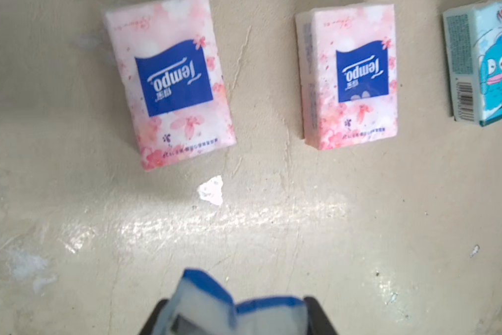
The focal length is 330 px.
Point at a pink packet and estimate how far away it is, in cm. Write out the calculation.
Position in the image: (163, 32)
Opposite edges: (125, 91), (220, 66)
Apparent size = √((220 - 125)² + (91 - 66)²) = 98 px
True size ≈ 4.6 cm
Distance = focal length · true size / apparent size = 330 · 4.6 / 98 = 15.5 cm
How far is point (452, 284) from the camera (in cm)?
26.8
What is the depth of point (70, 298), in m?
0.19
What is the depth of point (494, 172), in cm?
26.2
